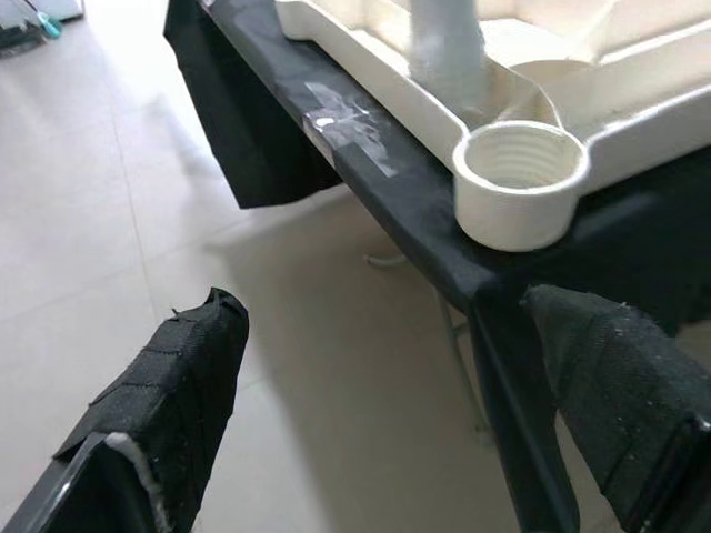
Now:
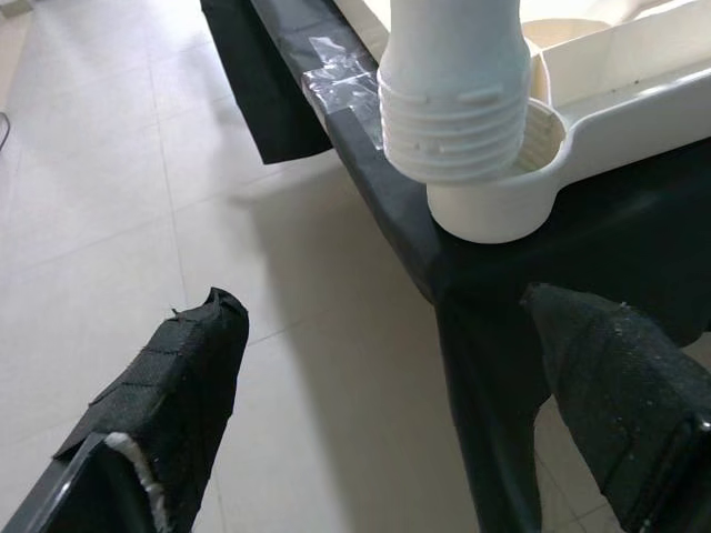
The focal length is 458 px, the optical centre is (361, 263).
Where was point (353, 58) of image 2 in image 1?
[350, 100]
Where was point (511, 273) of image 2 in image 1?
[529, 274]
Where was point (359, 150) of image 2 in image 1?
[370, 178]
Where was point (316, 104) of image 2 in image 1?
[320, 142]
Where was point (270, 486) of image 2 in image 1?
out of view
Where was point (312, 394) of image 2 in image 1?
[299, 438]
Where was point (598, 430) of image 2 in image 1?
on the gripper
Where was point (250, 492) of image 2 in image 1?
out of view
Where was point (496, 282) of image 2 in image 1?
[516, 283]
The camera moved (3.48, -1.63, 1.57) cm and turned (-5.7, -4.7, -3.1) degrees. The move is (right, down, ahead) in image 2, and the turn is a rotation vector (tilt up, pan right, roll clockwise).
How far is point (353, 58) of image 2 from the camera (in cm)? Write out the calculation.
Same point in image 1: (350, 100)
Lens distortion: small
With the camera's turn undone = (350, 100) rotated by (5.7, 4.7, 3.1) degrees = (398, 47)
Parallax in x = 398 - 353 = 45 px
Pixels from centre = 398 - 361 = 37 px
Depth = (focal length * move right - pixels from centre * move ahead) / parallax = (458 * 3.48 - 37 * 1.57) / 45 = (1593.84 - 58.09) / 45 = 1535.75 / 45 = 34.1 cm
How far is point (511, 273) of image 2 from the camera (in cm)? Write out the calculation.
Same point in image 1: (529, 274)
Lens distortion: small
With the camera's turn undone = (529, 274) rotated by (5.7, 4.7, 3.1) degrees = (574, 238)
Parallax in x = 574 - 511 = 63 px
Pixels from centre = 574 - 361 = 213 px
Depth = (focal length * move right - pixels from centre * move ahead) / parallax = (458 * 3.48 - 213 * 1.57) / 63 = (1593.84 - 334.41) / 63 = 1259.43 / 63 = 20.0 cm
